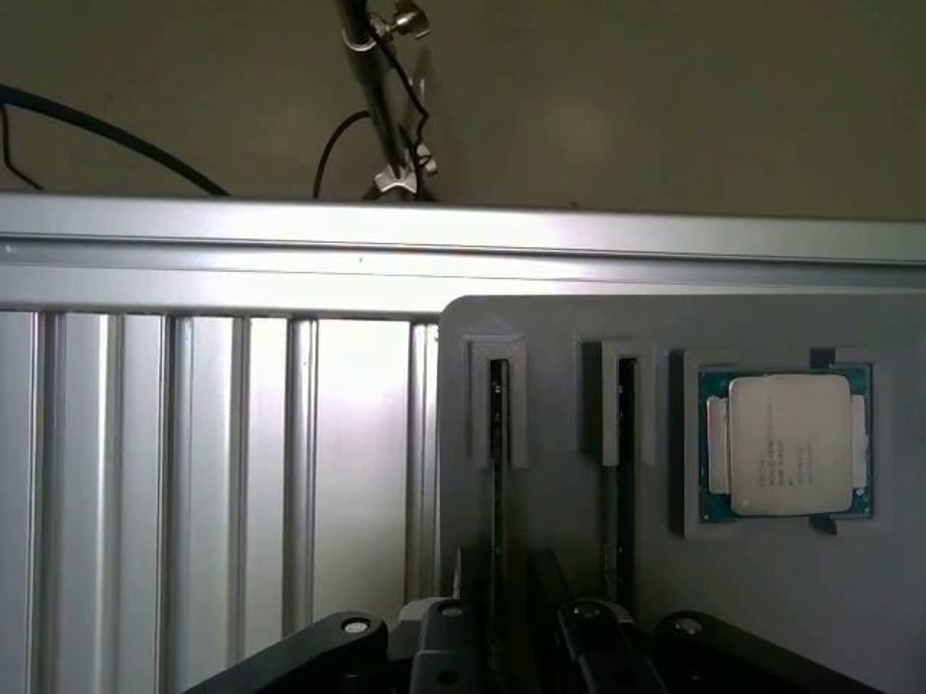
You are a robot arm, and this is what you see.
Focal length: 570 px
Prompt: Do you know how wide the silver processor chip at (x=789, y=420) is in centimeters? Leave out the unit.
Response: 3.8

